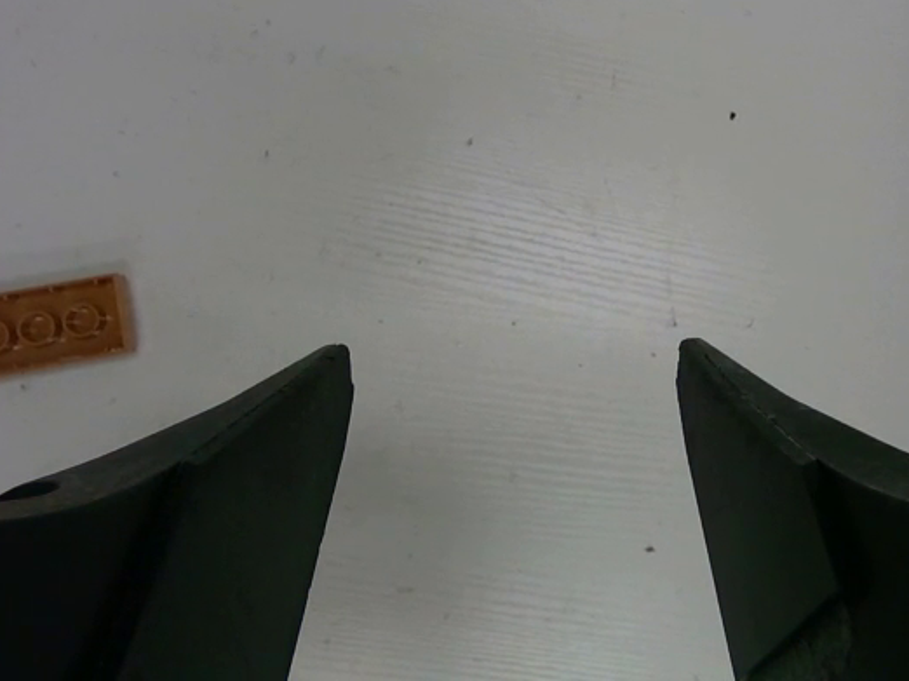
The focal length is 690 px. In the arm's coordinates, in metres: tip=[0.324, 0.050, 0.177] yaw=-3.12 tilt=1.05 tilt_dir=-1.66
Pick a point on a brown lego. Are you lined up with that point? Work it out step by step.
Brown lego: at (75, 319)
Going straight down, the gripper lands at: (467, 370)
Error right in the picture ≈ -0.155 m
Error up in the picture ≈ 0.021 m
Picture right, in the arm's axes = (cos(yaw), sin(yaw)) = (cos(-3.12), sin(-3.12)) = (-1.000, -0.022)
Picture up, in the arm's axes = (-sin(yaw), cos(yaw)) = (0.022, -1.000)
Move = error right * picture right + error up * picture up = -0.155 * (-1.000, -0.022) + 0.021 * (0.022, -1.000) = (0.155, -0.018) m
Goal = tip + move = (0.324, 0.050) + (0.155, -0.018) = (0.479, 0.032) m
Distance to move = sqrt(0.155^2 + (-0.018)^2) = 0.156 m
Lined up (within 0.02 m)? 0.156 >= 0.02, so no
